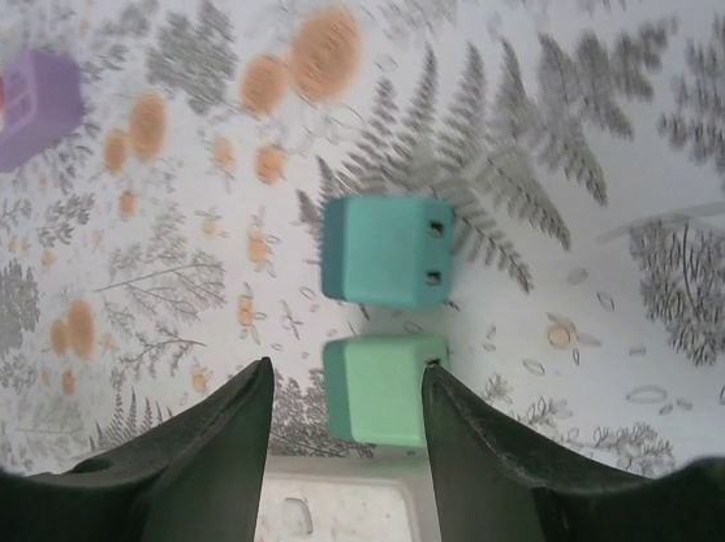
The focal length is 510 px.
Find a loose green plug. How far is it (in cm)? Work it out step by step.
Pixel: (383, 387)
Edge pixels: (385, 335), (385, 445)
Apparent size = 445 - 335 = 110 px
Physical size: about 4.1 cm
Depth = focal length * physical size / apparent size = 510 * 4.1 / 110 = 19.0 cm
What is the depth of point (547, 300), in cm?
17.8
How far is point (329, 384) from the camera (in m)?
0.207
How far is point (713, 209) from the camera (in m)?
0.147
